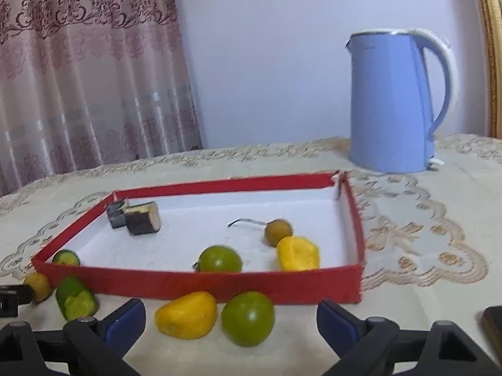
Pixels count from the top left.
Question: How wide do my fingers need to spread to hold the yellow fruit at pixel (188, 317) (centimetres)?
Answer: Measured across, the yellow fruit at pixel (188, 317) comes to 3.1cm.

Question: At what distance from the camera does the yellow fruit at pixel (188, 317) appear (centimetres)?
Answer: The yellow fruit at pixel (188, 317) appears at a camera distance of 20.0cm.

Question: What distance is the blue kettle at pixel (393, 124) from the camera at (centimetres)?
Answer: The camera is separated from the blue kettle at pixel (393, 124) by 41.3cm.

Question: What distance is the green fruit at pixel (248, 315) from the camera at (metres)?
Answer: From the viewpoint of this photo, the green fruit at pixel (248, 315) is 0.186m away.

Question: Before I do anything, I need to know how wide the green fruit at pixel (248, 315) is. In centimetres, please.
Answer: The width across the green fruit at pixel (248, 315) works out to 3.3cm.

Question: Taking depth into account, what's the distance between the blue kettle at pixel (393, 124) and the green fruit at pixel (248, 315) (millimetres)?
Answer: The blue kettle at pixel (393, 124) and the green fruit at pixel (248, 315) are 388mm apart.

